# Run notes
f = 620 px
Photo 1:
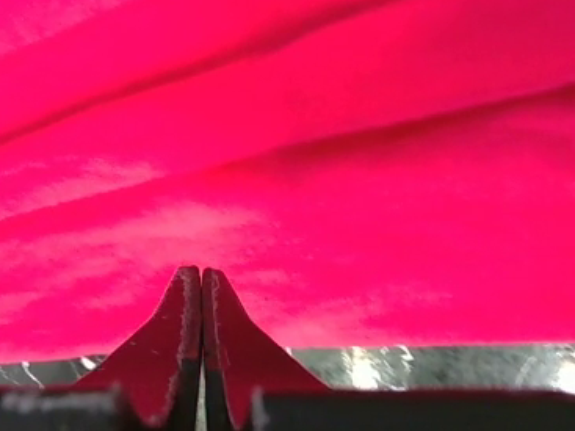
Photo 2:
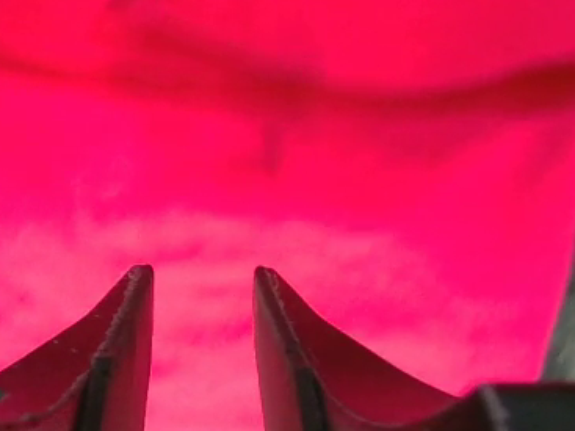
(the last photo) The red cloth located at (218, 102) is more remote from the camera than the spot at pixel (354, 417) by 9.7 centimetres.
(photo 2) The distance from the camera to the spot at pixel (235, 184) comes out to 16.7 centimetres.
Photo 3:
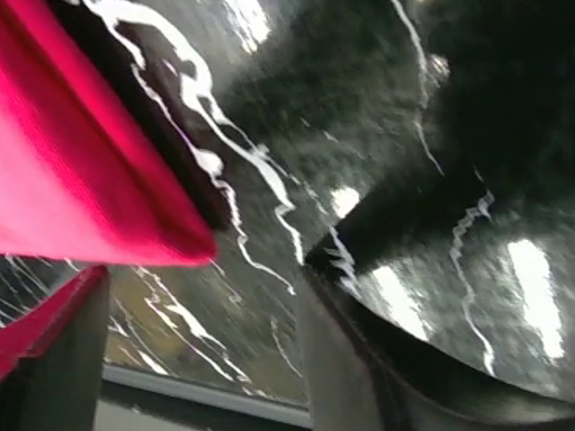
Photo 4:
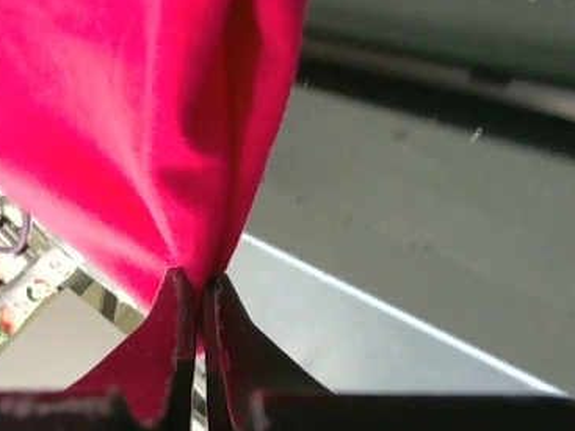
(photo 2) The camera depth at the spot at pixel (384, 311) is 17.7 centimetres.
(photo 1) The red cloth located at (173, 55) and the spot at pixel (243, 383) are 10.0 centimetres apart.
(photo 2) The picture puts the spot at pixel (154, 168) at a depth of 17.0 centimetres.
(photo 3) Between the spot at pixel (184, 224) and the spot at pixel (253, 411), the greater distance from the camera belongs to the spot at pixel (253, 411).
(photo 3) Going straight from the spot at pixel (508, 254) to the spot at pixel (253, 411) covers 15.5 centimetres.
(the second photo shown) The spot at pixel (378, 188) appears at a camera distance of 16.2 centimetres.
